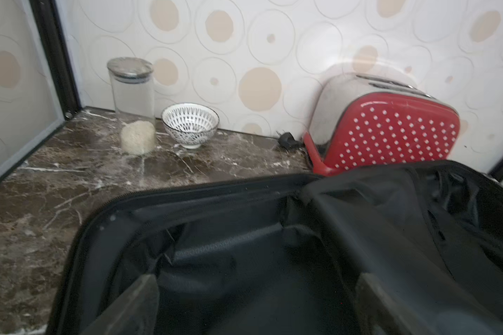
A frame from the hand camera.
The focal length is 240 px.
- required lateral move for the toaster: right
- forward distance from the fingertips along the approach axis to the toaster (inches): 14
